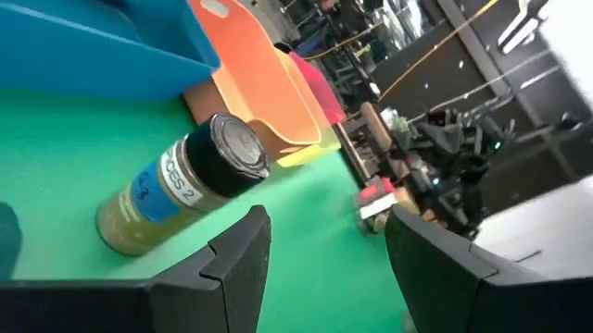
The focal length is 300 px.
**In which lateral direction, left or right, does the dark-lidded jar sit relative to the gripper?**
left

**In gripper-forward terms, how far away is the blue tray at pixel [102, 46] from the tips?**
11.0 cm

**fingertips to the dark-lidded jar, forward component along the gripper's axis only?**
5.1 cm

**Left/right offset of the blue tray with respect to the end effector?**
left by 13.8 cm

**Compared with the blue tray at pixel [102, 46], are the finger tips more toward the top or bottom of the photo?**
bottom

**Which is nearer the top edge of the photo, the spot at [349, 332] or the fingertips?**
the fingertips

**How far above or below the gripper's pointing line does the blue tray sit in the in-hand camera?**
up by 6.4 cm

